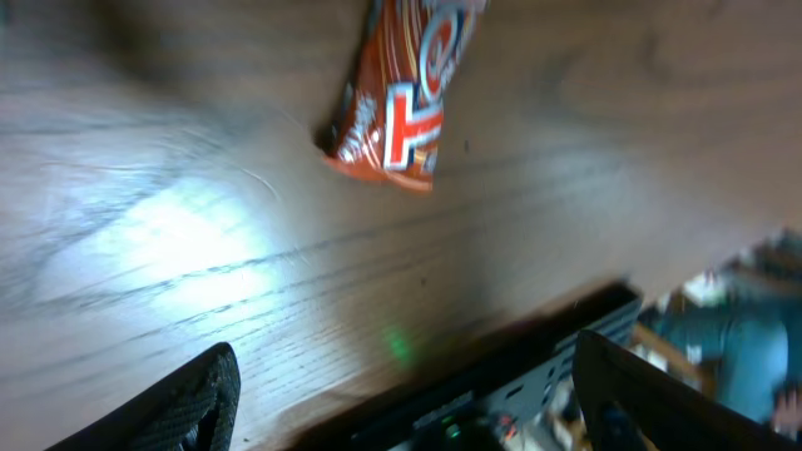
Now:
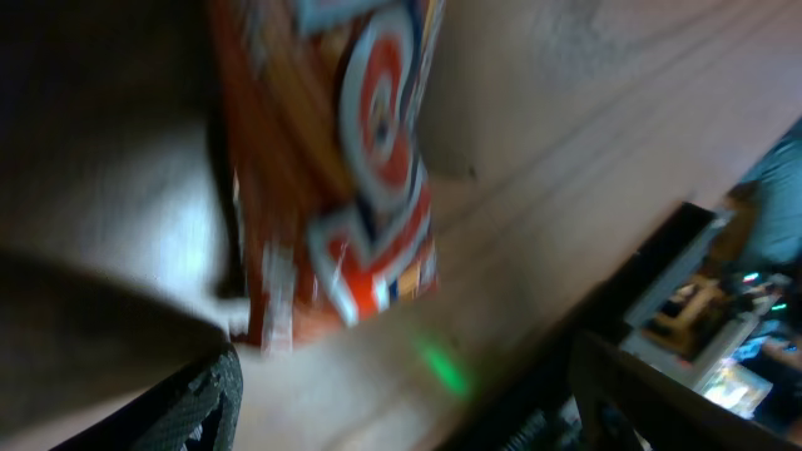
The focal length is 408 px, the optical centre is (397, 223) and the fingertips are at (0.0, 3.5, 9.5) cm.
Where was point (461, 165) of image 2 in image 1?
[461, 136]
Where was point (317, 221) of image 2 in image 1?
[395, 84]
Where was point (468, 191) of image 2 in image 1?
[460, 156]
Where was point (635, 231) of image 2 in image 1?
[576, 281]
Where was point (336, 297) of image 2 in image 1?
[387, 133]
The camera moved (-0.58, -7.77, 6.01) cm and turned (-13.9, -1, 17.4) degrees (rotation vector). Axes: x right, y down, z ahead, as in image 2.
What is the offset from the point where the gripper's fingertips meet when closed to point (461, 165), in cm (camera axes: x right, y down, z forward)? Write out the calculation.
In image 1: (461, 136)
Lens distortion: small
With the camera's turn undone = (461, 136) rotated by (13.9, 1, -17.4) degrees = (427, 7)
Disparity in y = 7 - 165 = -158 px
Pixels from centre = 7 - 223 = -216 px
Depth = (focal length * move down - pixels from centre * move ahead) / disparity = (408 * (-7.77) - (-216) * 6.01) / (-158) = (-3170.16 - (-1298.16)) / (-158) = -1872 / (-158) = 11.8 cm
Right of the camera = (x - centre x) * depth / focal length = (461 - 397) * 11.8 / 408 = 1.9 cm
Down from the camera = (y - centre y) * depth / focal length = (165 - 223) * 11.8 / 408 = -1.7 cm
From the fingertips = (right, down, depth) - fingertips = (1.9, -1.7, 11.8) - (0.0, 3.5, 9.5) = (1.9, -5.2, 2.3) cm
Would closing now pinch that exact spot? no
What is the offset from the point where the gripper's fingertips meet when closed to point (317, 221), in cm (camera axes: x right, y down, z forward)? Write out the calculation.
In image 1: (395, 84)
Lens distortion: small
With the camera's turn undone = (395, 84) rotated by (13.9, 1, -17.4) degrees = (340, -30)
Disparity in y = -30 - 221 = -251 px
Pixels from centre = -30 - 223 = -253 px
Depth = (focal length * move down - pixels from centre * move ahead) / disparity = (408 * (-7.77) - (-253) * 6.01) / (-251) = (-3170.16 - (-1520.53)) / (-251) = -1649.63 / (-251) = 6.6 cm
Right of the camera = (x - centre x) * depth / focal length = (317 - 397) * 6.6 / 408 = -1.3 cm
Down from the camera = (y - centre y) * depth / focal length = (221 - 223) * 6.6 / 408 = 0.0 cm
From the fingertips = (right, down, depth) - fingertips = (-1.3, 0.0, 6.6) - (0.0, 3.5, 9.5) = (-1.3, -3.5, -2.9) cm
Would closing now pinch that exact spot? no
